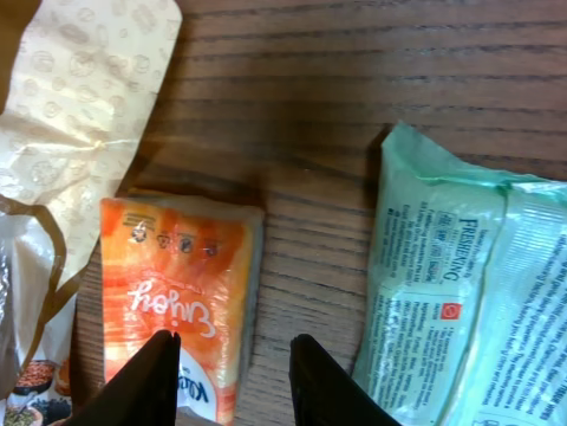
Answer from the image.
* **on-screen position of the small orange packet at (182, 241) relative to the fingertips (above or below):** Above
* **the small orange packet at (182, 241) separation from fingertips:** 4cm
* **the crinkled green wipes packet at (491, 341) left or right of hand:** Right
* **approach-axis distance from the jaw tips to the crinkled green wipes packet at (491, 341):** 1cm
